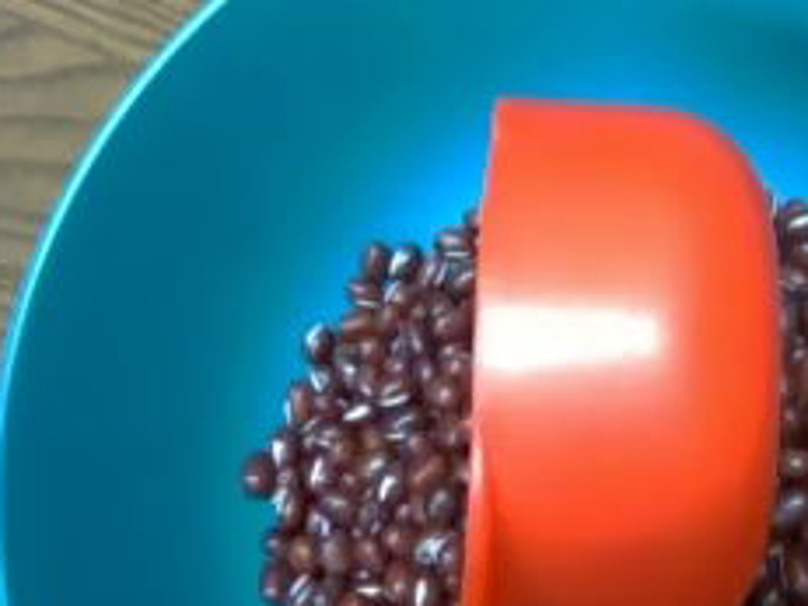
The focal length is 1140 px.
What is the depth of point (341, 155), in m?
0.198
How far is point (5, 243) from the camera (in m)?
0.301
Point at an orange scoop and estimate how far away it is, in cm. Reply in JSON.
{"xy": [631, 331], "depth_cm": 10.1}
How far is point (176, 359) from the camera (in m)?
0.190
